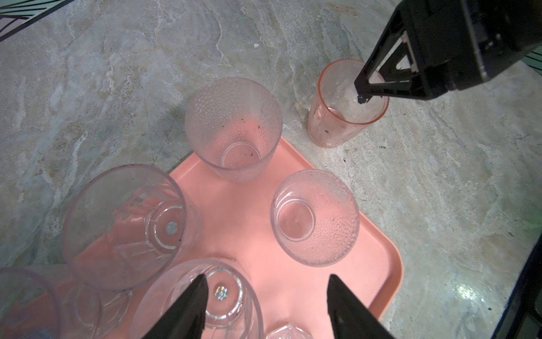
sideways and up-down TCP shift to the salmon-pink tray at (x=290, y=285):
Right by 3 centimeters and down by 11 centimeters.
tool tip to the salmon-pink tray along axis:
7 centimeters.
